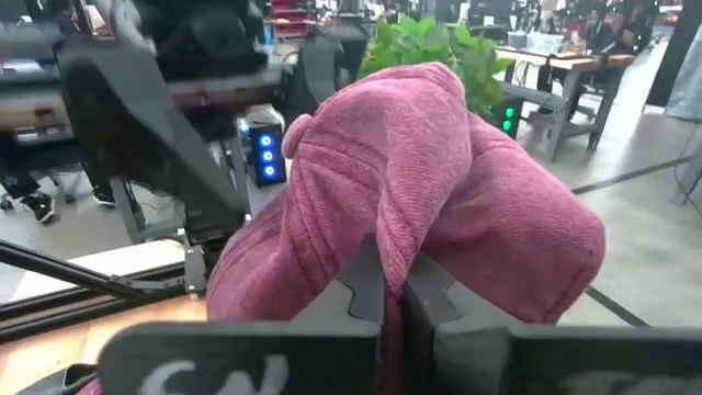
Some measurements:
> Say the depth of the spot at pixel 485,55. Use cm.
Estimated at 43.9 centimetres.
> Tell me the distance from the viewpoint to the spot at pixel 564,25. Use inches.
118.9 inches.
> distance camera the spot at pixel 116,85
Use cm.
Roughly 13.5 centimetres from the viewpoint.
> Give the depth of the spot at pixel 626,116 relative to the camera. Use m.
3.890 metres, roughly.
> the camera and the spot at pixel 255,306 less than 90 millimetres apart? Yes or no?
no
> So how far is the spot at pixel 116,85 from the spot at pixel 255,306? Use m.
Somewhere around 0.099 metres.
